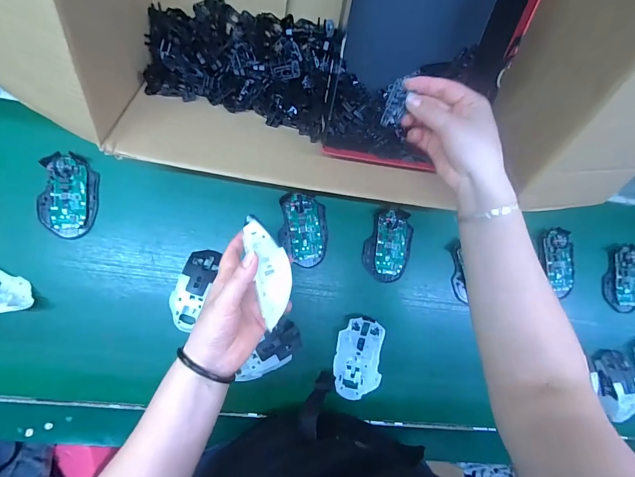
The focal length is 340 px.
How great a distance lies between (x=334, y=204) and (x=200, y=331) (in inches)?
11.72

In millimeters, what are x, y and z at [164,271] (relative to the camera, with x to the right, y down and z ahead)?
(-220, 47, 495)

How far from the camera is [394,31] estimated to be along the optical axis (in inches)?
16.82

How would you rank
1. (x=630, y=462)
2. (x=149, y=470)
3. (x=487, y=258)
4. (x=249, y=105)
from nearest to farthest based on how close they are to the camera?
(x=630, y=462) < (x=149, y=470) < (x=487, y=258) < (x=249, y=105)

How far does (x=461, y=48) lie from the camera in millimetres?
433

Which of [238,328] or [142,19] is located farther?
[142,19]

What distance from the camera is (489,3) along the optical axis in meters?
0.412

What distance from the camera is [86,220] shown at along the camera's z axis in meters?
0.482

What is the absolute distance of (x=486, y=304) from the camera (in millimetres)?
339

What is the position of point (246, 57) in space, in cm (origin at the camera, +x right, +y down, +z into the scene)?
(-9.5, -24.2, 45.9)

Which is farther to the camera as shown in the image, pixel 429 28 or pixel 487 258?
pixel 429 28

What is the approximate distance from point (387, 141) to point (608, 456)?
0.369 m

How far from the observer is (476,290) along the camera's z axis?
35.0cm

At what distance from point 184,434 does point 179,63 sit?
0.443 m

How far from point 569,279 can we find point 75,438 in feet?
2.604

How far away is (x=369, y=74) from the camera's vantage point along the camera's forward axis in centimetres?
44.8

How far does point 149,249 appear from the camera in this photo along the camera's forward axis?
0.494m

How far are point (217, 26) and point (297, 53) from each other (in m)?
0.111

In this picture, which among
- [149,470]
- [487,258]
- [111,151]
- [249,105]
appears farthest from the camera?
[249,105]

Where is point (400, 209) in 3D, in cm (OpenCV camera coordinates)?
(13.2, -4.7, 54.4)

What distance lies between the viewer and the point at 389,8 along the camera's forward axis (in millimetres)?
414

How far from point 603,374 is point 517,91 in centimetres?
48.6

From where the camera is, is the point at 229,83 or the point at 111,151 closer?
the point at 111,151
